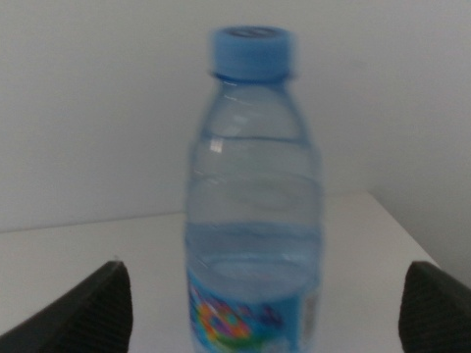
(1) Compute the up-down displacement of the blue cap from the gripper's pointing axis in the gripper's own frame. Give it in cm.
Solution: up by 5.9
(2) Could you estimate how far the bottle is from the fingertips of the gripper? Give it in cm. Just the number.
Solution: 8.3
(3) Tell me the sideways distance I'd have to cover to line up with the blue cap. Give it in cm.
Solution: left by 0.2
